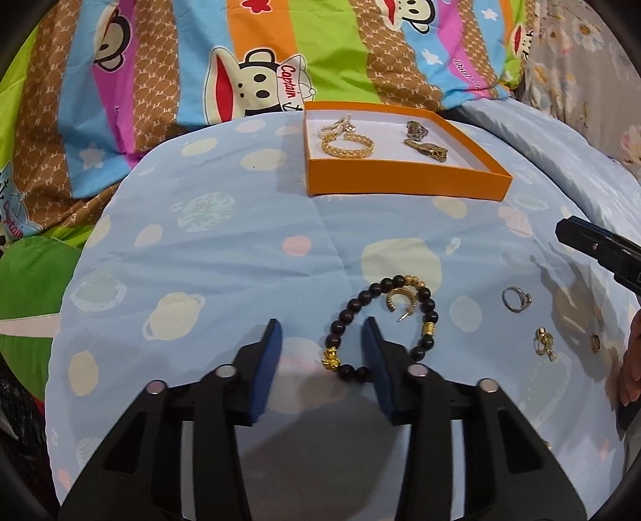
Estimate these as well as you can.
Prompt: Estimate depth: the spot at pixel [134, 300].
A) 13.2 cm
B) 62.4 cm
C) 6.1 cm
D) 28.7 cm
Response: A) 13.2 cm

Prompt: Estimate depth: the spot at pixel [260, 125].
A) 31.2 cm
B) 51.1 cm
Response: A) 31.2 cm

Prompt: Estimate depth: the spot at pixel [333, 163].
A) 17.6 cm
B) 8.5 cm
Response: A) 17.6 cm

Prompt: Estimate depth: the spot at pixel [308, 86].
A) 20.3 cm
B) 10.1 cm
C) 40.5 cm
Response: C) 40.5 cm

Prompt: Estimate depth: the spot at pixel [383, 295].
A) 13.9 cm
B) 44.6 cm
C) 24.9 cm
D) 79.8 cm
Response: A) 13.9 cm

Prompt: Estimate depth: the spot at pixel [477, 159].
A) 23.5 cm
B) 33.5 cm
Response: A) 23.5 cm

